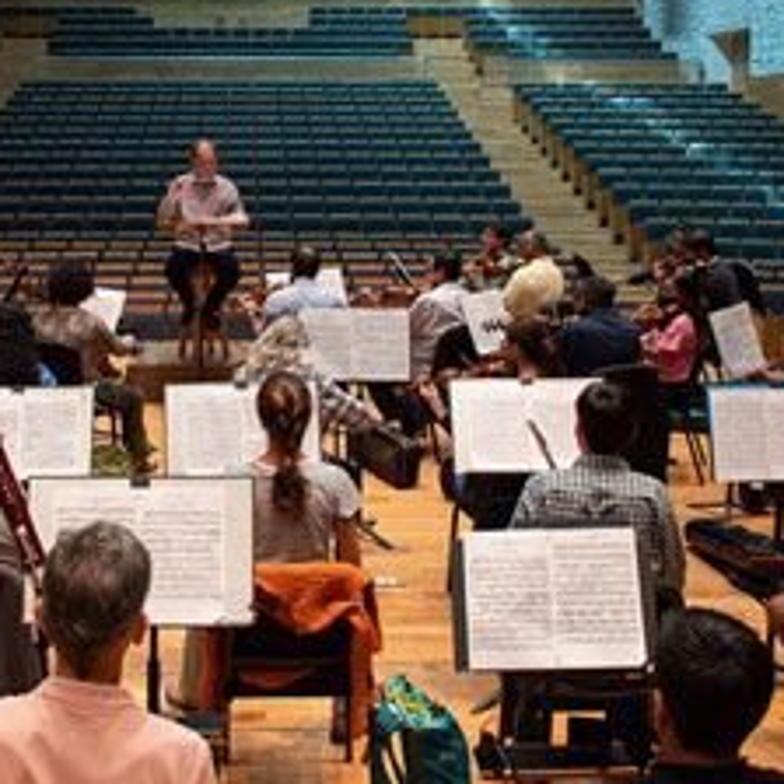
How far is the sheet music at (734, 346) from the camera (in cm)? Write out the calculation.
Edge pixels: (729, 306), (747, 376)
True size ≈ 37.9 cm
Size in pixels = √((747 − 729)² + (376 − 306)²) = 72 px
Focal length ≈ 1360 px
Depth = focal length × true size ÷ size in pixels = 1360 × 37.9 ÷ 72 = 715.9 cm
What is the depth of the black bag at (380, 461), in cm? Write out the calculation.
Edge pixels: (348, 433), (419, 476)
True size ≈ 34.7 cm
Size in pixels = √((419 − 348)² + (476 − 433)²) = 83 px
Depth = focal length × true size ÷ size in pixels = 1360 × 34.7 ÷ 83 = 568.6 cm
